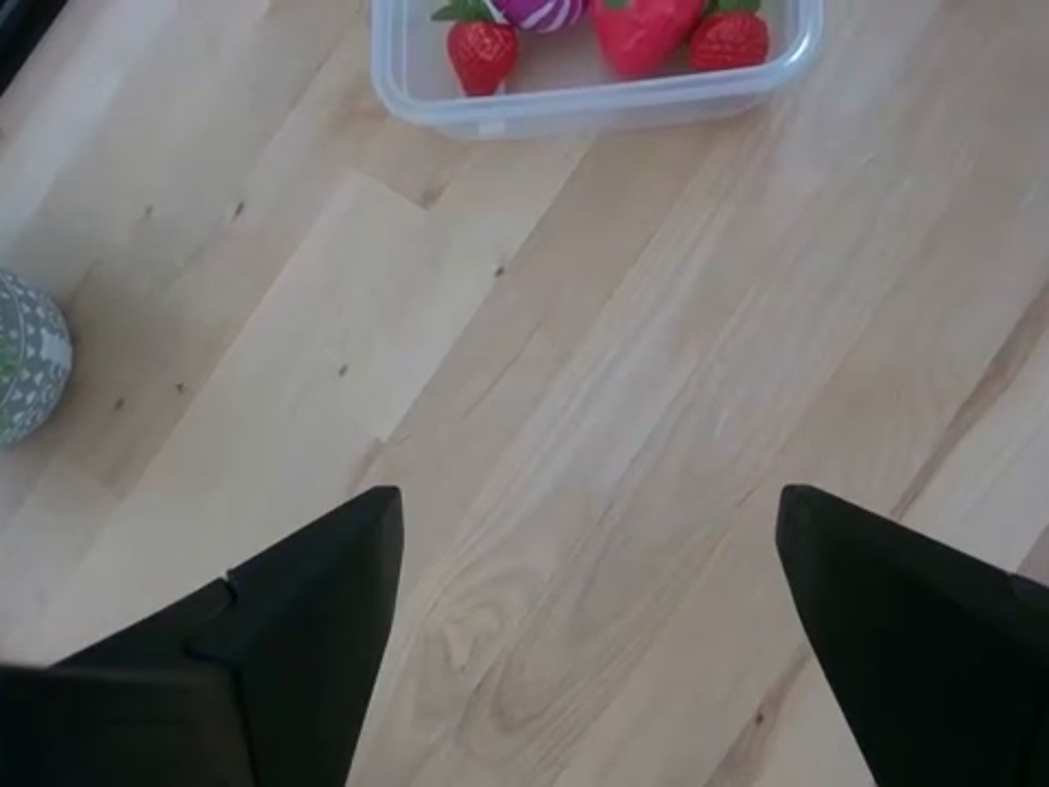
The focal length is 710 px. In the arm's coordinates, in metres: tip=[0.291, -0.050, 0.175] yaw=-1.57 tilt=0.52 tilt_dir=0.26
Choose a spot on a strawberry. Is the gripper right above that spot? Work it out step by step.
Strawberry: at (728, 40)
Spot straight below the gripper: (625, 513)
Error right in the picture ≈ 0.046 m
Error up in the picture ≈ 0.189 m
Picture right, in the arm's axes = (cos(yaw), sin(yaw)) = (cos(-1.57), sin(-1.57)) = (0.001, -1.000)
Picture up, in the arm's axes = (-sin(yaw), cos(yaw)) = (1.000, 0.001)
Move = error right * picture right + error up * picture up = 0.046 * (0.001, -1.000) + 0.189 * (1.000, 0.001) = (0.189, -0.046) m
New position = tip + move = (0.291, -0.050) + (0.189, -0.046) = (0.480, -0.096) m
Length of the move = sqrt(0.189^2 + (-0.046)^2) = 0.195 m
Lined up (within 0.02 m)? 0.195 >= 0.02, so no
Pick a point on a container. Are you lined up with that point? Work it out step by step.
Container: at (562, 99)
Spot straight below the gripper: (625, 513)
Error right in the picture ≈ -0.019 m
Error up in the picture ≈ 0.158 m
Picture right, in the arm's axes = (cos(yaw), sin(yaw)) = (cos(-1.57), sin(-1.57)) = (0.001, -1.000)
Picture up, in the arm's axes = (-sin(yaw), cos(yaw)) = (1.000, 0.001)
Move = error right * picture right + error up * picture up = -0.019 * (0.001, -1.000) + 0.158 * (1.000, 0.001) = (0.158, 0.019) m
New position = tip + move = (0.291, -0.050) + (0.158, 0.019) = (0.449, -0.031) m
Length of the move = sqrt(0.158^2 + 0.019^2) = 0.159 m
Lined up (within 0.02 m)? 0.159 >= 0.02, so no
